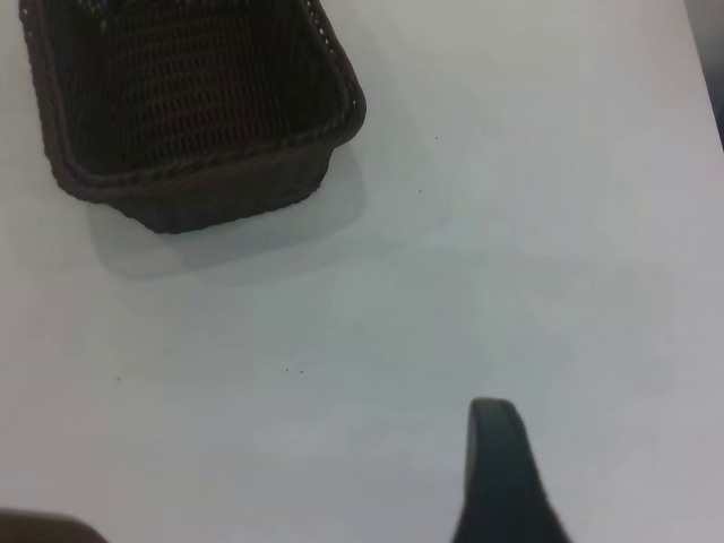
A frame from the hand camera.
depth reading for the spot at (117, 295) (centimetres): 47.6
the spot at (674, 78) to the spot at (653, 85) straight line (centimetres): 2.4
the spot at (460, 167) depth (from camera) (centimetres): 55.3
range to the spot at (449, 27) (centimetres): 63.6
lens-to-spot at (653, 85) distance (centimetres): 61.3
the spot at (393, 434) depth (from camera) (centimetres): 43.6
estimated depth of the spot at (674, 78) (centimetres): 61.9
